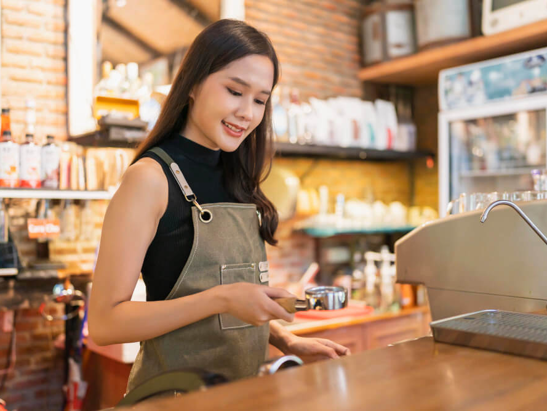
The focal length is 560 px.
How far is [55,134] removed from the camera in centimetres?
307

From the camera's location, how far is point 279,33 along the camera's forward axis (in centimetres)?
414

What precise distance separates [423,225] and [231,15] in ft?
8.01

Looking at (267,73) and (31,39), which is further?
(31,39)

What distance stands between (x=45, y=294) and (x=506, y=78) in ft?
9.79

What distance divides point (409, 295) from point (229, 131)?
2794mm

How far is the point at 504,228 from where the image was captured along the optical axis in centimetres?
160

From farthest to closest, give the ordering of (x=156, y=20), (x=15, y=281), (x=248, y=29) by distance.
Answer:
(x=156, y=20), (x=15, y=281), (x=248, y=29)

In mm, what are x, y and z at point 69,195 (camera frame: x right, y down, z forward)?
(-983, -48, 2696)

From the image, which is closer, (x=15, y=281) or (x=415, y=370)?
(x=415, y=370)

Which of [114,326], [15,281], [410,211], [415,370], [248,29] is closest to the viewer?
[415,370]

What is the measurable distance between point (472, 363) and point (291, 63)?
346cm

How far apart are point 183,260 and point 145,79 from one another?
2.10 m

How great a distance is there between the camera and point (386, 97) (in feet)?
15.6

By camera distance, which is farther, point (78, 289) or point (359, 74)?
point (359, 74)

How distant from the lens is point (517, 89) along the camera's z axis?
11.3ft

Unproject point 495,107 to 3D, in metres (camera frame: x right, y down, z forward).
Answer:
(1.43, -0.63, 3.59)

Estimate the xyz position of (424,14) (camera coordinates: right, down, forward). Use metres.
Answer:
(1.10, -1.39, 4.06)

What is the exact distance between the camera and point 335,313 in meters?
3.40

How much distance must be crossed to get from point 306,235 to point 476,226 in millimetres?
2614

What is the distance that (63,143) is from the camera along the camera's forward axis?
3068mm

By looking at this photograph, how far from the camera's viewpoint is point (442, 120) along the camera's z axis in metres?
3.93

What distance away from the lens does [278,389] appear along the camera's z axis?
87cm
